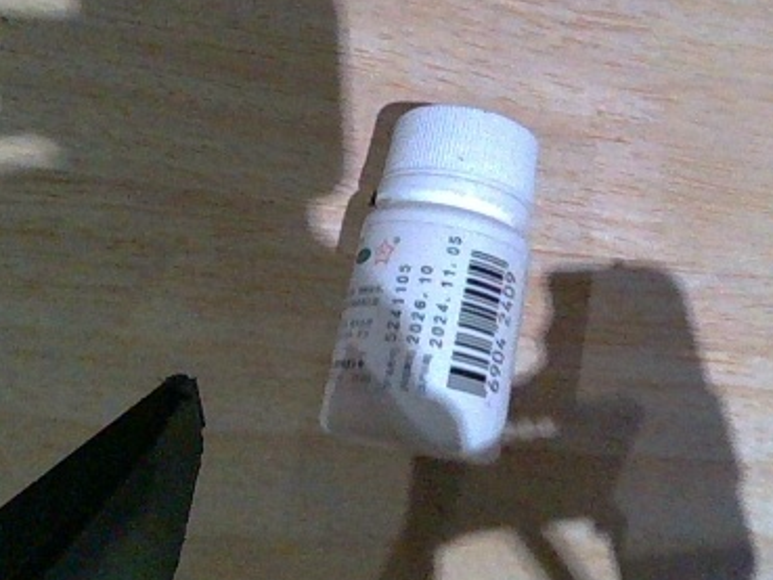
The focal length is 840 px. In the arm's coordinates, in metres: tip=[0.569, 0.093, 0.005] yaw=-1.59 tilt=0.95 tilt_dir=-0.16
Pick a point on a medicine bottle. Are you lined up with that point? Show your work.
Medicine bottle: pixel (436, 283)
Where the gripper would land if it went straight down: (483, 442)
Gap right in the image ≈ -0.008 m
Gap up in the image ≈ 0.023 m
Image right, in the arm's axes = (cos(yaw), sin(yaw)) = (cos(-1.59), sin(-1.59)) = (-0.019, -1.000)
Image up, in the arm's axes = (-sin(yaw), cos(yaw)) = (1.000, -0.019)
Move = gap right × image right + gap up × image up = -0.008 × (-0.019, -1.000) + 0.023 × (1.000, -0.019) = (0.023, 0.008) m
New position = tip + move = (0.569, 0.093) + (0.023, 0.008) = (0.592, 0.101) m
Distance to move = √(0.023² + 0.008²) = 0.024 m
Lined up (within 0.02 m)? 0.024 ≥ 0.02, so no
